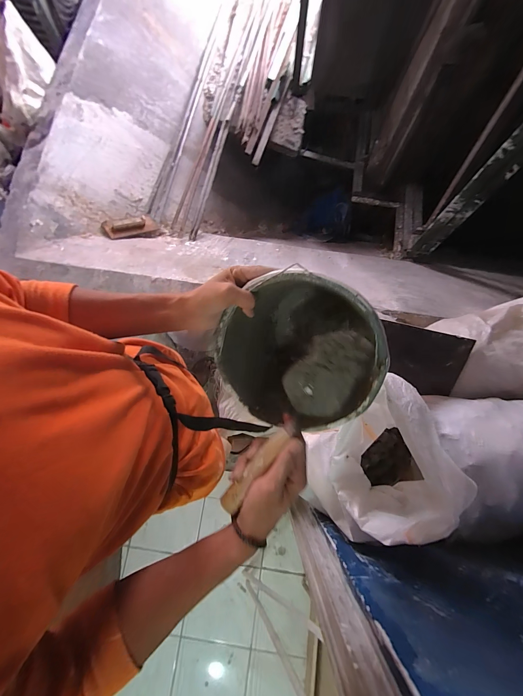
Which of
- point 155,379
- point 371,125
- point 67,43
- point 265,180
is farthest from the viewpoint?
point 265,180

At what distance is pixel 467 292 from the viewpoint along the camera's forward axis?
4.405 ft

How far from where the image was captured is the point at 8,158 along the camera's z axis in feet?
4.378

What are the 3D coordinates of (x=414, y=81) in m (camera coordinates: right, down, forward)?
(0.864, -1.505, 1.611)

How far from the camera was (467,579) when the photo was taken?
0.611 m

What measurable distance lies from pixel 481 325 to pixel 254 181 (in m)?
2.002

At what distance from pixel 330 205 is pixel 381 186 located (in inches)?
16.54

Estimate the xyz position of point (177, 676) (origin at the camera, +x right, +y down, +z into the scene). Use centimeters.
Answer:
(-36.2, 141.1, 122.2)

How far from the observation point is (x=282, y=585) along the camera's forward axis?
4.086ft

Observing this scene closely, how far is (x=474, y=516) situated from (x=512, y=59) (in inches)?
71.96

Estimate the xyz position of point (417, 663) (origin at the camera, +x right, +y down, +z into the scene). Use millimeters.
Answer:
(203, 410, 371)

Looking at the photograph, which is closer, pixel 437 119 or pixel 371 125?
pixel 437 119

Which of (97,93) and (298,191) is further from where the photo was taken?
(298,191)

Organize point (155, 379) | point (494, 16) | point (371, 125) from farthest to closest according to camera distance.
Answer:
1. point (371, 125)
2. point (494, 16)
3. point (155, 379)

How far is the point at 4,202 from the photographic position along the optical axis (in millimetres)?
1214

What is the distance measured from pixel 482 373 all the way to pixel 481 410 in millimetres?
120

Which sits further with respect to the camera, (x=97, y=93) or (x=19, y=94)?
(x=97, y=93)

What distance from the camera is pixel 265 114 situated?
1965 millimetres

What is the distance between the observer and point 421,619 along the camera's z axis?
45.9cm

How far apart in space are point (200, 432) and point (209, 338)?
942 millimetres

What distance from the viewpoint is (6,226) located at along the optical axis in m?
1.172

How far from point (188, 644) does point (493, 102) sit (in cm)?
285.6

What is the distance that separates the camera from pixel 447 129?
1.599 metres
